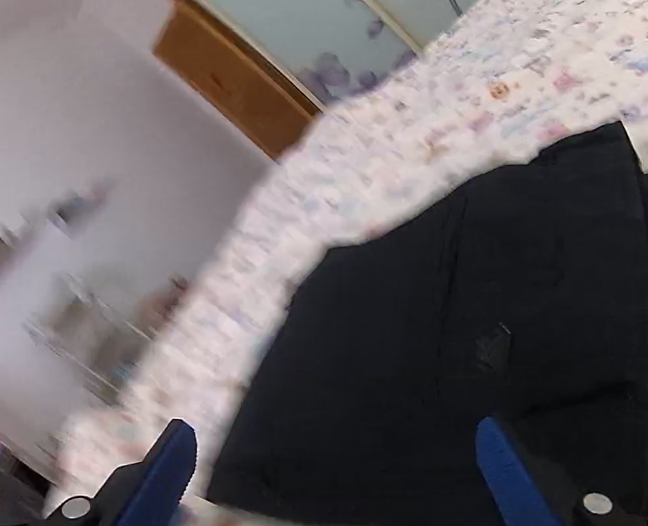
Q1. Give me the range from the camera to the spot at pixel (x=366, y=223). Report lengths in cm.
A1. 48.7

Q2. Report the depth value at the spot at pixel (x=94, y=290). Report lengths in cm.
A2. 222.3

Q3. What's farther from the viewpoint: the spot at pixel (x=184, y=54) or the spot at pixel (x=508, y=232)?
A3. spot at pixel (x=184, y=54)

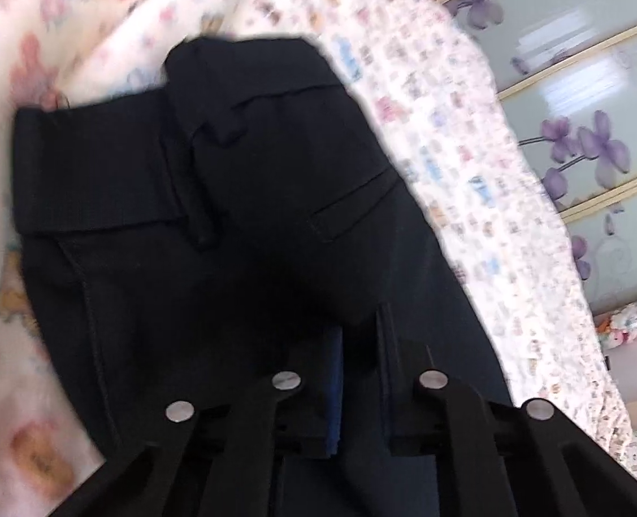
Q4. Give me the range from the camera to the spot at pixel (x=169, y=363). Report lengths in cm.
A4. 11.7

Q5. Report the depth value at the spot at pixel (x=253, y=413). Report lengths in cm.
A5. 7.0

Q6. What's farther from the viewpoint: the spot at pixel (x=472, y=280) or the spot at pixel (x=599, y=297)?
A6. spot at pixel (x=599, y=297)

